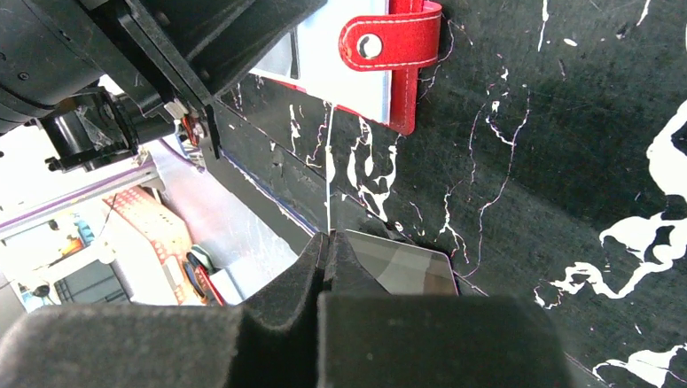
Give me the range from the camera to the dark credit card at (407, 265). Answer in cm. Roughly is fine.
24cm
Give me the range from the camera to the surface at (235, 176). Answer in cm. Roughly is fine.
43cm
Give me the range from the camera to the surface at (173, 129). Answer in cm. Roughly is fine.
47cm
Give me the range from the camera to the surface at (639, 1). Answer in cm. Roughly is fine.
11cm
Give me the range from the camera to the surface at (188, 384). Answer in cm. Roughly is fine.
3cm
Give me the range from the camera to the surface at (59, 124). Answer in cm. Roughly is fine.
38cm
